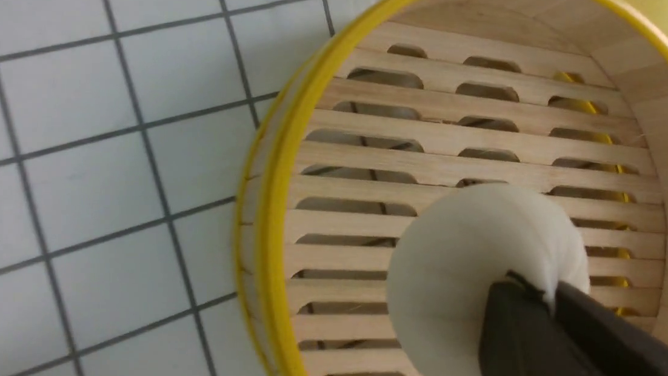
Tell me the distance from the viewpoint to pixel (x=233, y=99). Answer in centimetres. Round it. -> 24 centimetres
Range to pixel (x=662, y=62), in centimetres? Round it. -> 25 centimetres
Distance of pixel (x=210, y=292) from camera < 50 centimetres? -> Yes
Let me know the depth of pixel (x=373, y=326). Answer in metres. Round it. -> 0.23 metres
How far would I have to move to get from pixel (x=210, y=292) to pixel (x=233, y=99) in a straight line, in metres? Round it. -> 0.09 metres
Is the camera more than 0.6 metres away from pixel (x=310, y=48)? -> No
